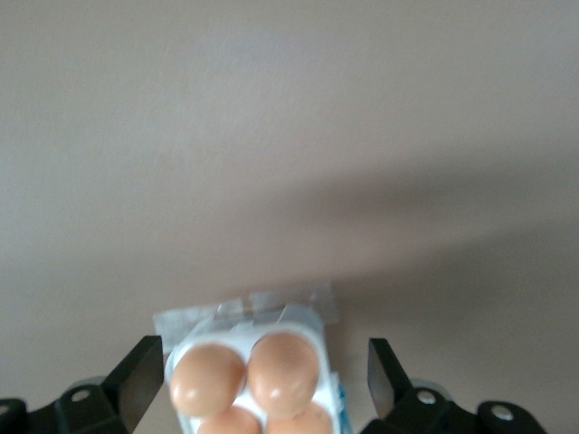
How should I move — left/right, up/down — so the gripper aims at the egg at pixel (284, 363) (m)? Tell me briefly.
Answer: Go 0.007 meters to the right and 0.022 meters down.
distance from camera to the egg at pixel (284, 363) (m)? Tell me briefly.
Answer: Depth: 0.189 meters.
